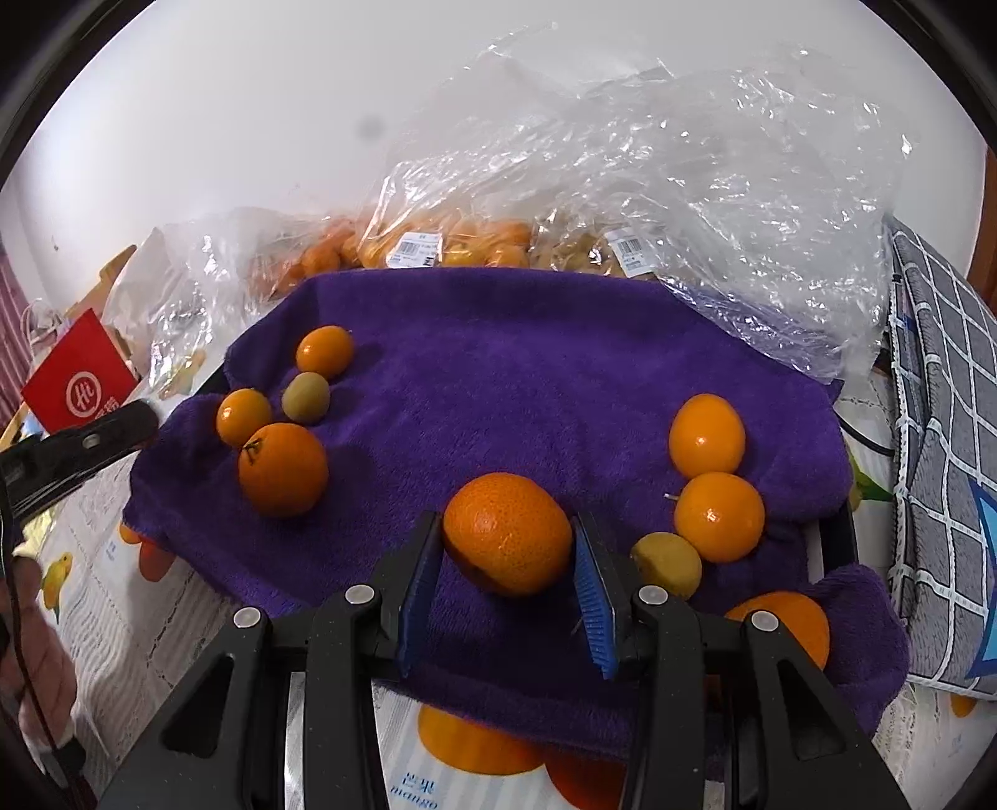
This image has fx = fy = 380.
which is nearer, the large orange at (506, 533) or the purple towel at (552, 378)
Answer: The large orange.
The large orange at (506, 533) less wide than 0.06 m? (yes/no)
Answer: Yes.
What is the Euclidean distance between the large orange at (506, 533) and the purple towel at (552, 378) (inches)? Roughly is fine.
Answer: 4 in.
